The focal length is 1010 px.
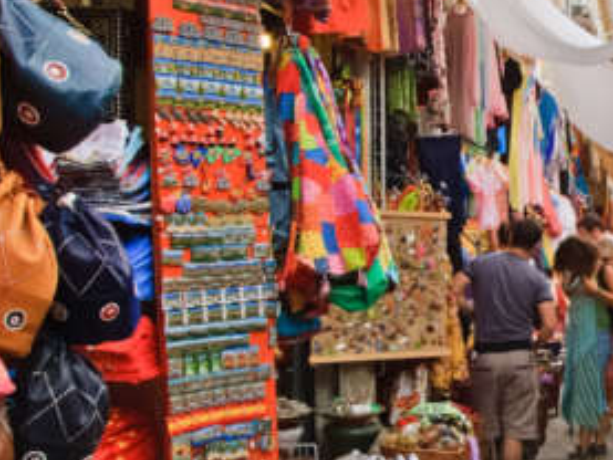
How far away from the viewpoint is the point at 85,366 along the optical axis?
223 centimetres

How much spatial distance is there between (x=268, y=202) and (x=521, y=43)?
11.8ft

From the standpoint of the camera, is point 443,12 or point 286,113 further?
point 443,12

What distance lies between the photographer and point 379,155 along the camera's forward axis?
604cm

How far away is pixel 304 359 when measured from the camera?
18.4 feet

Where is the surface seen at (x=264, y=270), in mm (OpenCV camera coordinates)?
(-138, 140, 3480)

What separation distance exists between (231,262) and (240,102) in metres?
0.53

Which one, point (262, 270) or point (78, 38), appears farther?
point (262, 270)

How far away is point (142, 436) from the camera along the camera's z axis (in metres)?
3.13

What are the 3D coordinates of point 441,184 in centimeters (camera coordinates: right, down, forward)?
(98, -33, 728)

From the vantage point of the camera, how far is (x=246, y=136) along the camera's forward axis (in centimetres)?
342

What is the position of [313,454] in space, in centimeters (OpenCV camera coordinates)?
(3, 102, 461)

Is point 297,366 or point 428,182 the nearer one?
point 297,366

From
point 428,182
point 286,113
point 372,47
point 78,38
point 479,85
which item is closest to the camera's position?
point 78,38

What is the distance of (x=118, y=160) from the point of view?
3053 millimetres

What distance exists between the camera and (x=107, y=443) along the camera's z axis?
301 centimetres

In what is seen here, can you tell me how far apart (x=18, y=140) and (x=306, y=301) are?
1.93 metres

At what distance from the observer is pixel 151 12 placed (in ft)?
10.4

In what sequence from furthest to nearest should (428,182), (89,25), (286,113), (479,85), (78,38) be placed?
(479,85)
(428,182)
(286,113)
(89,25)
(78,38)

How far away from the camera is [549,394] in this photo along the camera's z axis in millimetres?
8894

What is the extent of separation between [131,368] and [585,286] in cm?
493

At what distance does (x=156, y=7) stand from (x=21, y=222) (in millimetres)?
1303

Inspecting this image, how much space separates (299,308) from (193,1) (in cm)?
131
